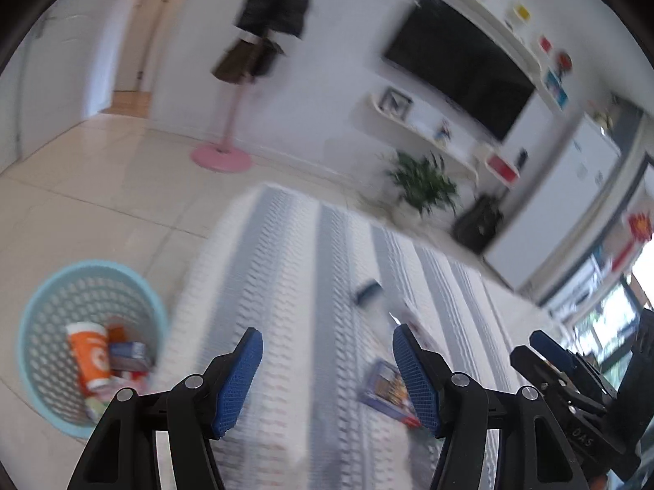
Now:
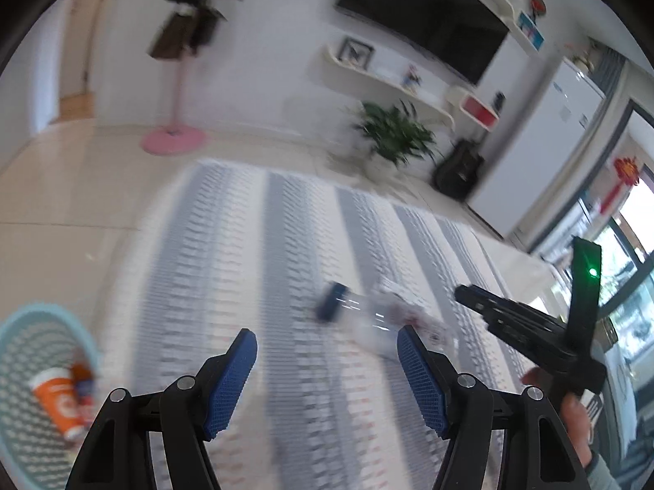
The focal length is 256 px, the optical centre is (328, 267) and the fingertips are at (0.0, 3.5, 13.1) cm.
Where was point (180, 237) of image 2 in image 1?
[254, 241]
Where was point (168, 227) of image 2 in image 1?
[242, 234]
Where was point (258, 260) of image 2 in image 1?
[312, 274]
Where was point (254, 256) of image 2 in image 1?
[309, 271]
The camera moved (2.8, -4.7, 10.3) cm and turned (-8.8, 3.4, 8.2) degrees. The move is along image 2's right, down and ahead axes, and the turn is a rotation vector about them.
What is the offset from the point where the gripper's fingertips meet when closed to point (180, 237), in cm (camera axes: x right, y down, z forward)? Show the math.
In image 1: (254, 241)
Lens distortion: too large to triangulate
Estimated depth ≈ 24.7 cm
Right of the camera ≈ -16.4 cm
Down from the camera ≈ -3.3 cm
Offset = (right, down, depth) - fingertips = (-16.4, -3.3, 24.7) - (0.0, 3.5, 13.1) = (-16.4, -6.8, 11.6) cm
If I closed now, would that point be between the fingertips? no
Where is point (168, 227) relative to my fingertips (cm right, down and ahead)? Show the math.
In image 1: (242, 234)
Lens distortion: too large to triangulate
Estimated depth ≈ 24.8 cm
Right of the camera ≈ -18.3 cm
Down from the camera ≈ -4.5 cm
Offset = (right, down, depth) - fingertips = (-18.3, -4.5, 24.8) - (0.0, 3.5, 13.1) = (-18.3, -8.0, 11.7) cm
If I closed now, would that point be between the fingertips? no
